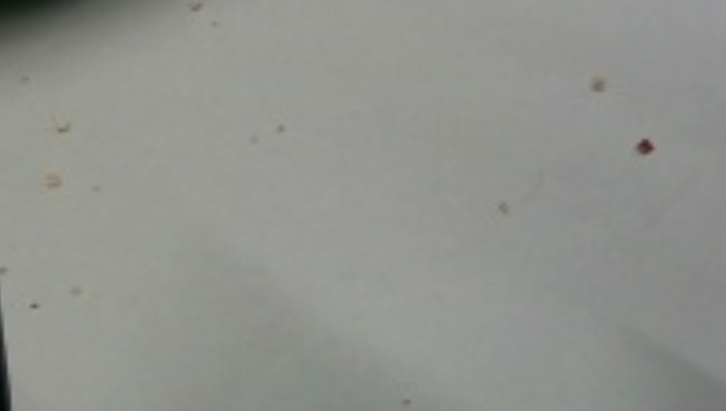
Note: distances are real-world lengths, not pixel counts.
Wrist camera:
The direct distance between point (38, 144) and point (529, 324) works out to 10cm.
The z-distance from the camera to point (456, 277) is 13cm.
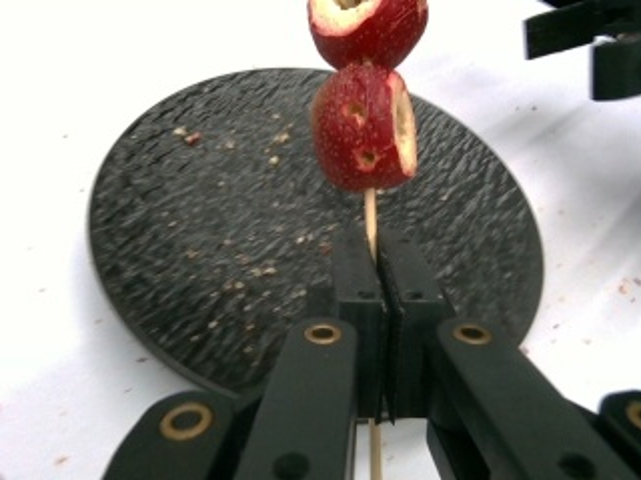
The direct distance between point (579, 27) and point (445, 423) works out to 28cm.
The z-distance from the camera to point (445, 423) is 7cm.
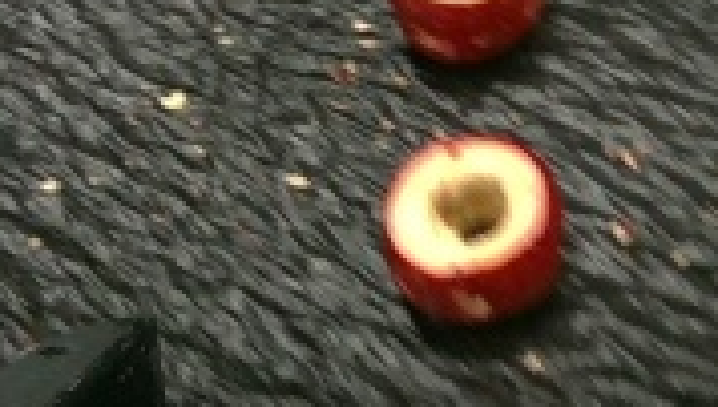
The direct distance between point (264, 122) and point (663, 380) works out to 9cm.
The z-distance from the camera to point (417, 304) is 14cm.
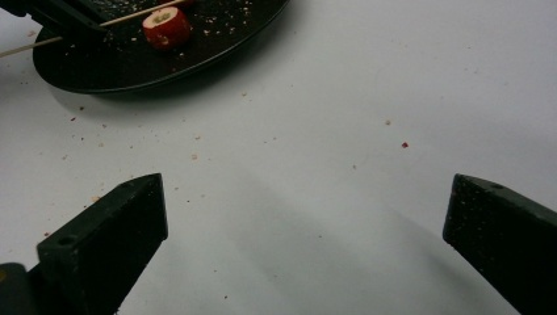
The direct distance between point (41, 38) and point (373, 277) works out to 28cm.
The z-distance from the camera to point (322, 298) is 10cm.
